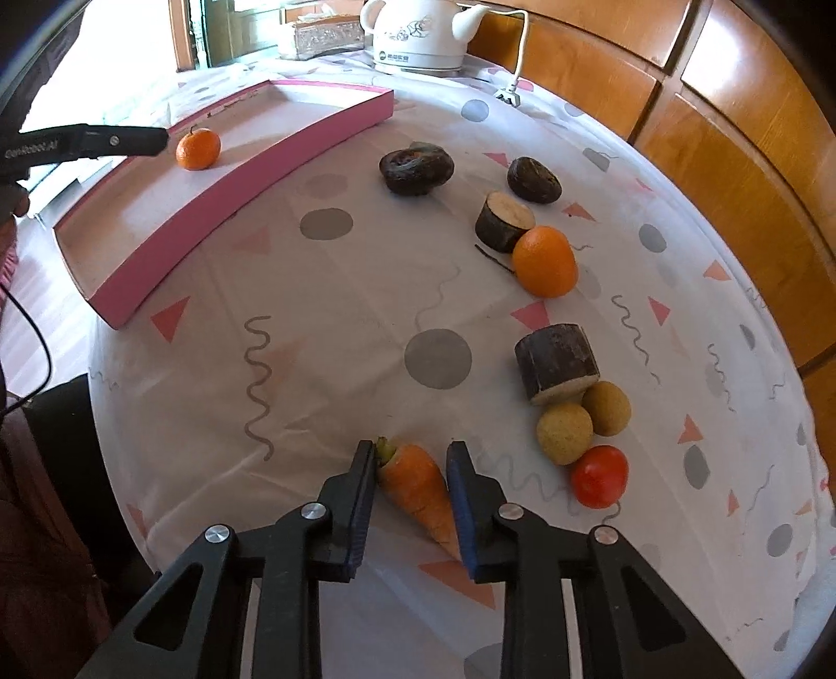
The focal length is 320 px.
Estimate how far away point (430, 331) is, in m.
0.150
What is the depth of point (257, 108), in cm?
24.9
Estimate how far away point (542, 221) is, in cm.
20.2
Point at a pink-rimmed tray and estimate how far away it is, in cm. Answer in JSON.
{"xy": [251, 173], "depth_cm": 15.5}
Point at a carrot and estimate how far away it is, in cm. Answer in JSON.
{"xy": [418, 489], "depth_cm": 10.7}
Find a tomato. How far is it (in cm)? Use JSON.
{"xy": [599, 477], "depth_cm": 11.3}
